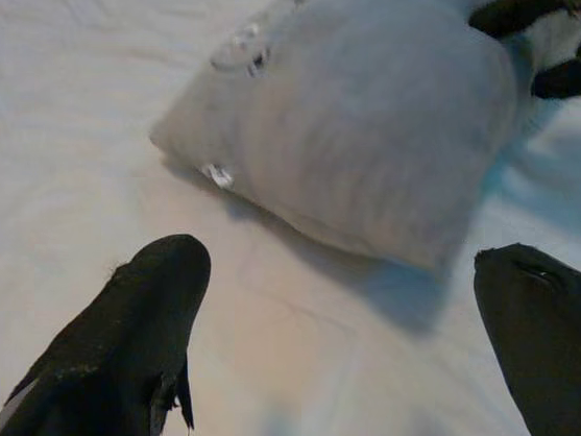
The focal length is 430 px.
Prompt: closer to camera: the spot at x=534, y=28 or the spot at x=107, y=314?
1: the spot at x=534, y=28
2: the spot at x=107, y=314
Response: 2

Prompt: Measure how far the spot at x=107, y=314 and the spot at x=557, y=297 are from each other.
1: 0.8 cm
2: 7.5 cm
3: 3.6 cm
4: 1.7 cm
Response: 2

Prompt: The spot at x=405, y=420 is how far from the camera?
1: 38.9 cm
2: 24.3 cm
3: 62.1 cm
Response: 2

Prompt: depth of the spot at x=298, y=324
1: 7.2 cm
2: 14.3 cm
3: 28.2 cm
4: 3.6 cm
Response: 3

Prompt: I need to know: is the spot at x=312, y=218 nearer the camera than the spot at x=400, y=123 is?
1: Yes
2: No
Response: 2

